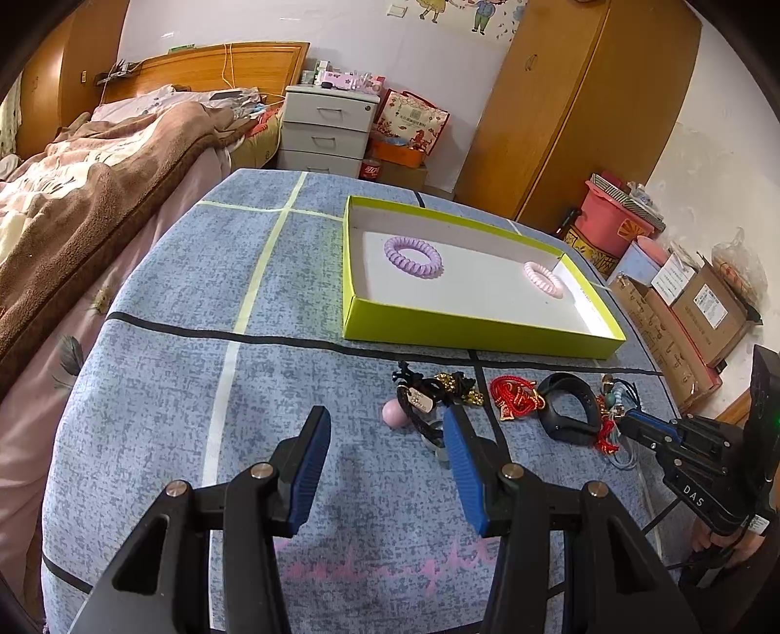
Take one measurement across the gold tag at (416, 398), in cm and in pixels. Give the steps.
True size ≈ 1.8 cm
Edge pixels: (404, 391), (432, 409)
Apparent size = √((432 − 404)² + (409 − 391)²) = 33 px
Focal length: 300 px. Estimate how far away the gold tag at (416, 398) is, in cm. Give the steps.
Depth = focal length × true size / apparent size = 300 × 1.8 / 33 = 16.4 cm
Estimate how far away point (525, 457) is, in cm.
15.7
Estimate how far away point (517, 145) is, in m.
0.994
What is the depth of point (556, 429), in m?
0.169
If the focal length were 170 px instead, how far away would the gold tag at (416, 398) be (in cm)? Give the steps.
Depth = focal length × true size / apparent size = 170 × 1.8 / 33 = 9.3 cm
